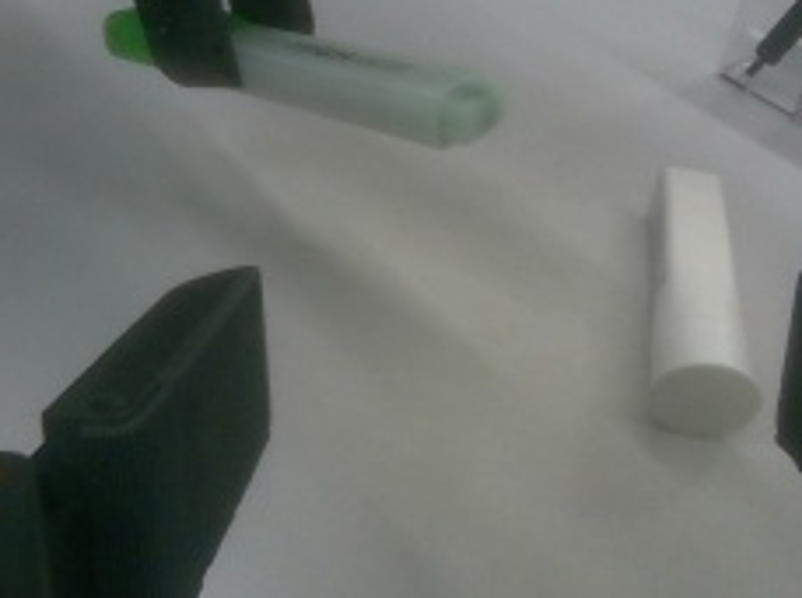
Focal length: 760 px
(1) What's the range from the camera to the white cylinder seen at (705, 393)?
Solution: 18.5 centimeters
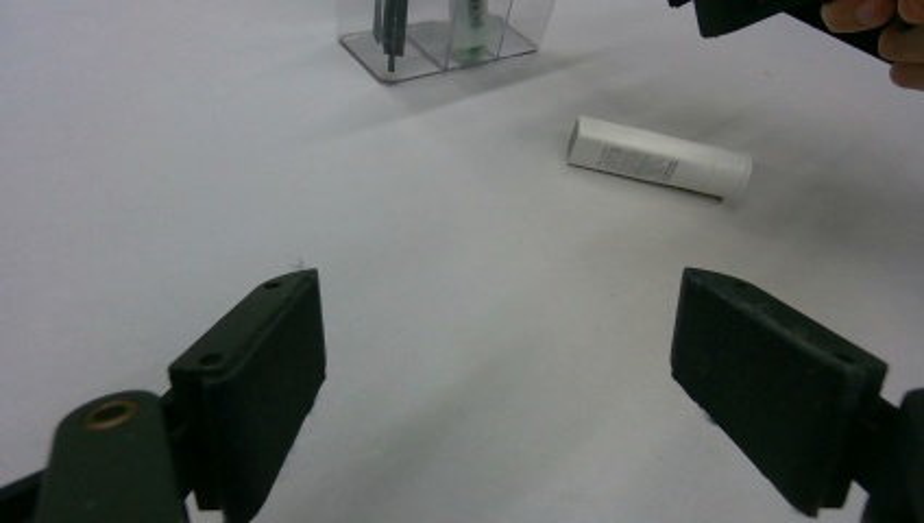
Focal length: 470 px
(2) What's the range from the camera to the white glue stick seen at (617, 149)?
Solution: 23.7 centimeters
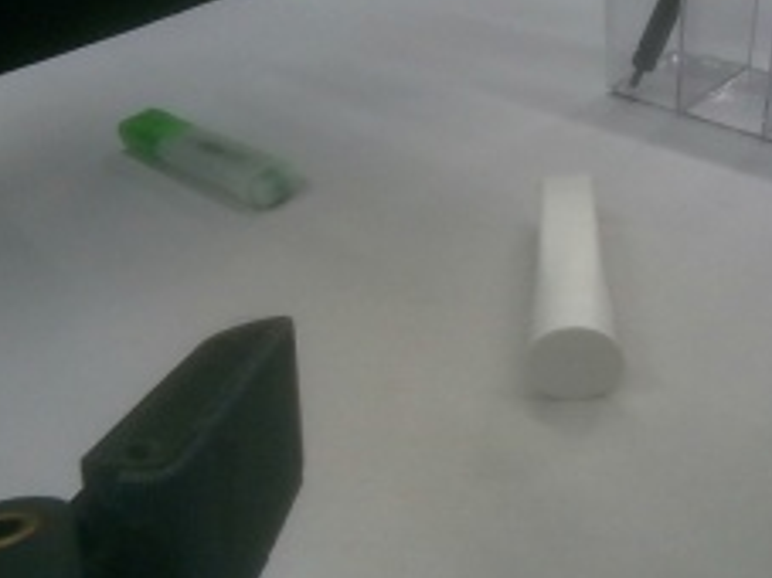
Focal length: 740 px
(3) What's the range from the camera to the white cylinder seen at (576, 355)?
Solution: 20.0 centimeters
